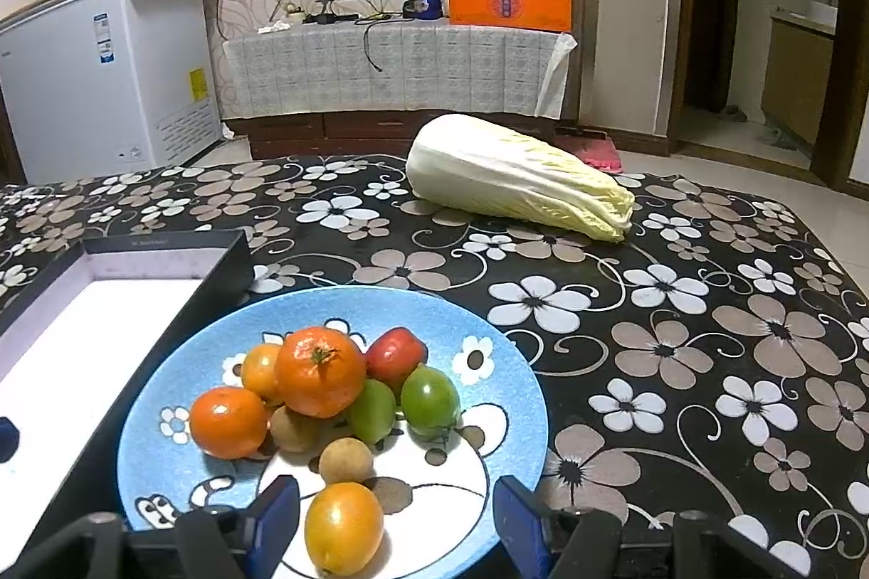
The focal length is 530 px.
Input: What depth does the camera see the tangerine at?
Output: Judging by eye, the tangerine is 23.0 centimeters from the camera.
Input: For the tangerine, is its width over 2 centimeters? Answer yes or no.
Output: yes
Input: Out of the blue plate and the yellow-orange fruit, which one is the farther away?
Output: Out of the blue plate and the yellow-orange fruit, the one further from the camera is the blue plate.
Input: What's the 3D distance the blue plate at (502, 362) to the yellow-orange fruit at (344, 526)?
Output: Between the blue plate and the yellow-orange fruit, the distance is 12.3 centimeters.
